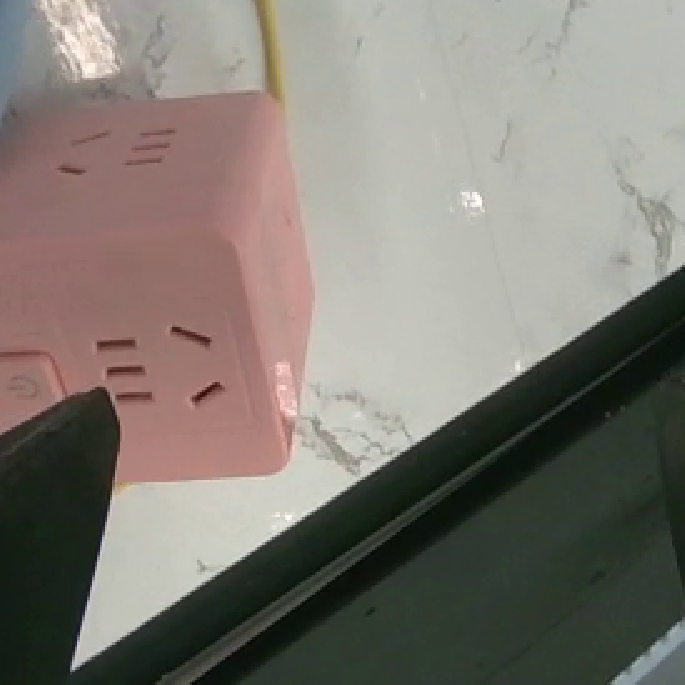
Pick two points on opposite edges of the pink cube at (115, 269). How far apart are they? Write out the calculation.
Physical size ≈ 8.1 cm
Endpoints: (103, 103), (131, 482)
Size in pixels = √((131 - 103)² + (482 - 103)²) = 380 px
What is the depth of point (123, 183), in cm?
18.2
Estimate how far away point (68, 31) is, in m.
0.230
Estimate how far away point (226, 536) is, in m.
0.285
